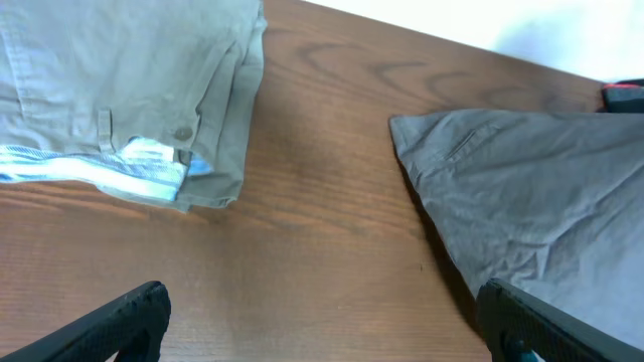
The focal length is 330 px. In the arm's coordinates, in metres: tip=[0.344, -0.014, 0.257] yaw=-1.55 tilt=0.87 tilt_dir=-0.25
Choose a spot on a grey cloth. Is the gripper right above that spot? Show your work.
Grey cloth: at (126, 69)
Spot straight below the gripper: (242, 303)
Gap right in the image ≈ -0.146 m
Gap up in the image ≈ 0.228 m
Image right, in the arm's axes = (cos(yaw), sin(yaw)) = (cos(-1.55), sin(-1.55)) = (0.021, -1.000)
Image up, in the arm's axes = (-sin(yaw), cos(yaw)) = (1.000, 0.021)
Move = gap right × image right + gap up × image up = -0.146 × (0.021, -1.000) + 0.228 × (1.000, 0.021) = (0.225, 0.151) m
Goal = tip + move = (0.344, -0.014) + (0.225, 0.151) = (0.569, 0.137) m
Distance to move = √(0.225² + 0.151²) = 0.271 m
Lined up (within 0.02 m)? 0.271 ≥ 0.02, so no
